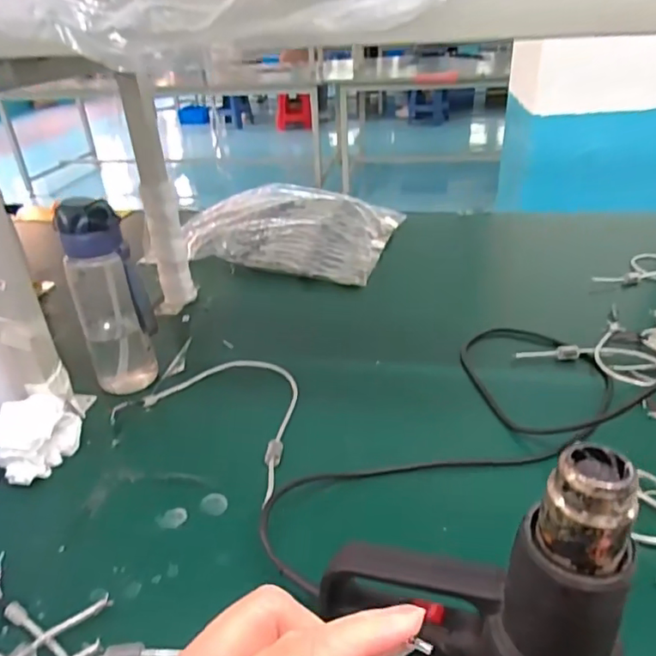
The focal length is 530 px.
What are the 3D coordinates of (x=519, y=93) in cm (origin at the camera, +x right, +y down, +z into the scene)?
(64.2, -78.9, 179.9)

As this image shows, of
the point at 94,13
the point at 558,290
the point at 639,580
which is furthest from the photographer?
the point at 558,290

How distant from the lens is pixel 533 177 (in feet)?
6.119

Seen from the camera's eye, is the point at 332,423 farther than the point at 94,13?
Yes

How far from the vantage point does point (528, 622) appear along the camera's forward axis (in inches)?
10.78

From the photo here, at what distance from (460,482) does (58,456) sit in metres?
0.415

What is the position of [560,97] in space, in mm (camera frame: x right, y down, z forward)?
(711, -705, 1637)

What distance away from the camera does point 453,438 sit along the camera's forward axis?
0.665 metres

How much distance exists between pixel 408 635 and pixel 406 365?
1.799 feet

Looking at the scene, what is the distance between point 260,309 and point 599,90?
4.553ft

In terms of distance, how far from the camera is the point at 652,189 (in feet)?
5.719

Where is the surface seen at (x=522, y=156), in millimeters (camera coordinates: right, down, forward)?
(682, -600, 1875)

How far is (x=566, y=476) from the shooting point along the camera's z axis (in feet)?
0.789

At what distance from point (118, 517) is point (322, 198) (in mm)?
755

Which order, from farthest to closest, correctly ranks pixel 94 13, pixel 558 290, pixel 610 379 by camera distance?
pixel 558 290
pixel 610 379
pixel 94 13

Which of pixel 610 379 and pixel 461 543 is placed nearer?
pixel 461 543

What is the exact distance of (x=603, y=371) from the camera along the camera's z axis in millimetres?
660

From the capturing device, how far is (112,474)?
0.552 m

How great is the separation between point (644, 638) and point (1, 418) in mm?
609

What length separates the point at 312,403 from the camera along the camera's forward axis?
65.6 centimetres

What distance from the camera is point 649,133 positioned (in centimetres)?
167.2

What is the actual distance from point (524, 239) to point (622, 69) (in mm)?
621

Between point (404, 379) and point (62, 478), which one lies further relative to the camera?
point (404, 379)
